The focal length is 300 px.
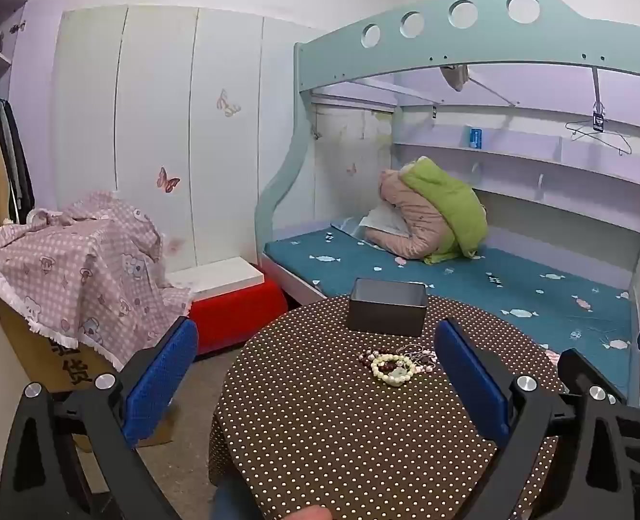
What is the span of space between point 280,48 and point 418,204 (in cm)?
121.5

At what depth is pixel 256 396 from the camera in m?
0.39

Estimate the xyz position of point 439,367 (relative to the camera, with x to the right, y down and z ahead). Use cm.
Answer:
(20.0, 18.3, 44.4)

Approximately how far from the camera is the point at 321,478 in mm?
272

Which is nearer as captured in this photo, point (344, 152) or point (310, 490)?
point (310, 490)

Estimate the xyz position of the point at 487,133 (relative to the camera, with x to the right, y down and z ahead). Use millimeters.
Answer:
(1083, -791, 1547)

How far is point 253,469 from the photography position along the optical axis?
0.28 metres

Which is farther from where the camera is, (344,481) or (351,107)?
(351,107)

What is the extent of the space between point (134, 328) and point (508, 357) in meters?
0.90

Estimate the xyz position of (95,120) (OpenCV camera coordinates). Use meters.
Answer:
(-1.074, -0.639, 0.981)

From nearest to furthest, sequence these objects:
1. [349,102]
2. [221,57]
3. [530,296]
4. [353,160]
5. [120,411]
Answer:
[120,411], [530,296], [221,57], [349,102], [353,160]

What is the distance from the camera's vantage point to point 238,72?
4.354ft

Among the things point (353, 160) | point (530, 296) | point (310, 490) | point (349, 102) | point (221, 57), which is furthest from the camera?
point (353, 160)

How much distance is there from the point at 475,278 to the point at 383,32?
1234 millimetres

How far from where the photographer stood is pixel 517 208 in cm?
151.4

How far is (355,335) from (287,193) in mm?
1367

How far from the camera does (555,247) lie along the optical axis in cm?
135.4

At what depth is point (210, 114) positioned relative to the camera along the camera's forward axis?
133.5 cm

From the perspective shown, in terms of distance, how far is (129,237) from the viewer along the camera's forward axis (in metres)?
0.94

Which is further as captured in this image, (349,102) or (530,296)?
(349,102)

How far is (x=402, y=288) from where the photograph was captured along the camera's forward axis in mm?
571

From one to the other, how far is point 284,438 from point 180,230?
1377 mm

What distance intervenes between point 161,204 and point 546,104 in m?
2.22
